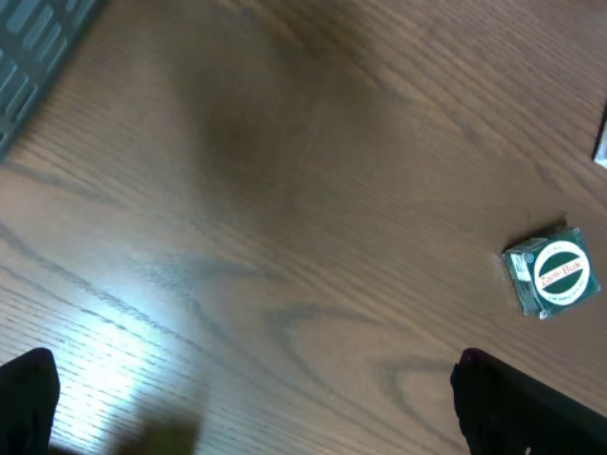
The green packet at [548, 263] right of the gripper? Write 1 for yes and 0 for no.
1

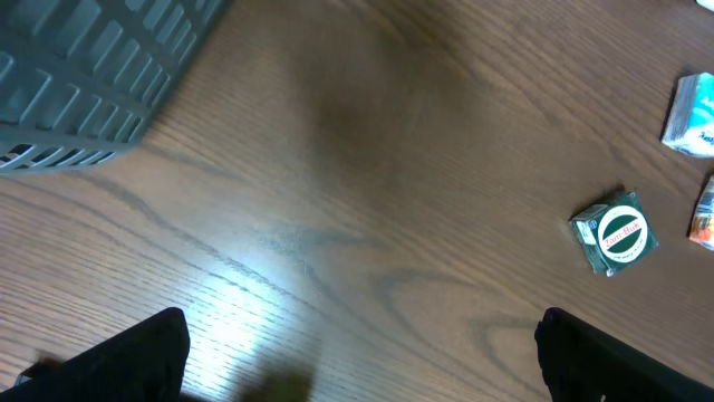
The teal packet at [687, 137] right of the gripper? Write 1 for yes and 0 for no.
1

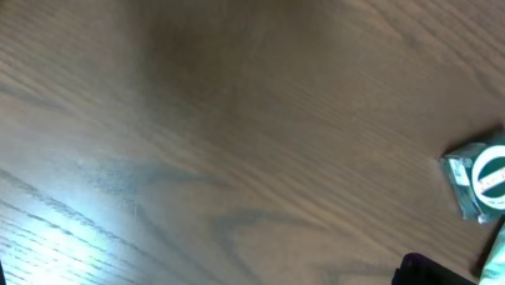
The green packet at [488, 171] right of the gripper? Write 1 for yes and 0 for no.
1

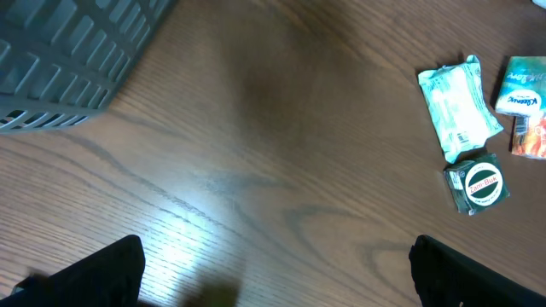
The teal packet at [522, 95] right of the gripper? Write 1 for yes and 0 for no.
1

